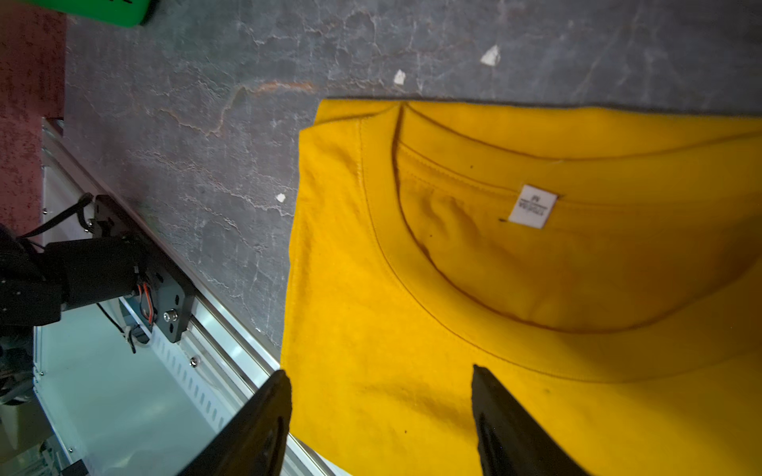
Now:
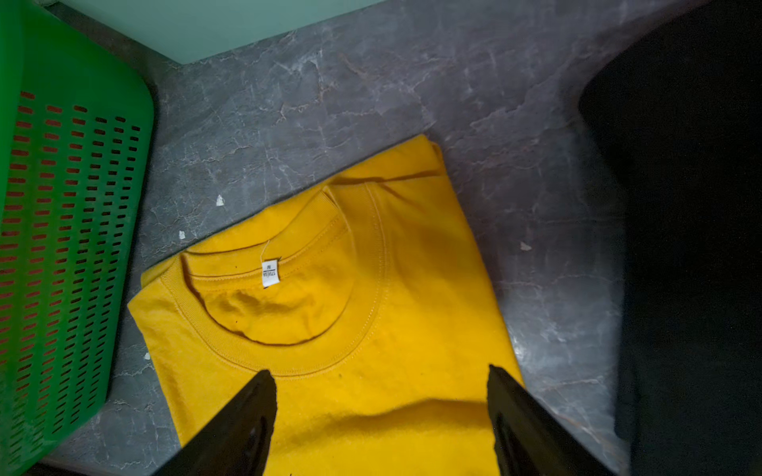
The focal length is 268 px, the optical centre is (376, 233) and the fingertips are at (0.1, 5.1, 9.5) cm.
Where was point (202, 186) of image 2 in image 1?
[474, 19]
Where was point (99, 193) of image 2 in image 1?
out of view
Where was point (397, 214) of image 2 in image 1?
out of view
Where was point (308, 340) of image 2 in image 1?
[522, 320]
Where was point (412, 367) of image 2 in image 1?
[678, 464]
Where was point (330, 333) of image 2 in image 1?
[572, 339]
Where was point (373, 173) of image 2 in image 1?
out of view
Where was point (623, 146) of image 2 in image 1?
out of view
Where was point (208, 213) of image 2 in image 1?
[460, 66]
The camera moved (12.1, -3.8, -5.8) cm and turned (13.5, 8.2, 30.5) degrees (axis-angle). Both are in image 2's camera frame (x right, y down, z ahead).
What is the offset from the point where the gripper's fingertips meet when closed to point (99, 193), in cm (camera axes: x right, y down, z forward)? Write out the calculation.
Match in image 1: out of view, so can't triangulate
Estimated depth ≈ 19.4 cm
Right of the camera ≈ -20.2 cm
Down from the camera ≈ -2.7 cm
From the fingertips = (right, down, depth) − fingertips = (-20.2, -2.7, 19.4) − (0.1, 5.1, 9.5) = (-20.3, -7.8, 9.9) cm
If I closed now, would that point be between the fingertips? no
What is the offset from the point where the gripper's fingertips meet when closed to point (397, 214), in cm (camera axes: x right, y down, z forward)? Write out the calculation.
Match in image 1: out of view, so can't triangulate
Estimated depth ≈ 16.3 cm
Right of the camera = (x − centre x) × depth / focal length = (397 − 376) × 16.3 / 268 = 1.3 cm
Down from the camera = (y − centre y) × depth / focal length = (214 − 233) × 16.3 / 268 = -1.2 cm
From the fingertips = (right, down, depth) − fingertips = (1.3, -1.2, 16.3) − (0.1, 5.1, 9.5) = (1.2, -6.3, 6.8) cm
If I closed now, would that point be between the fingertips? no
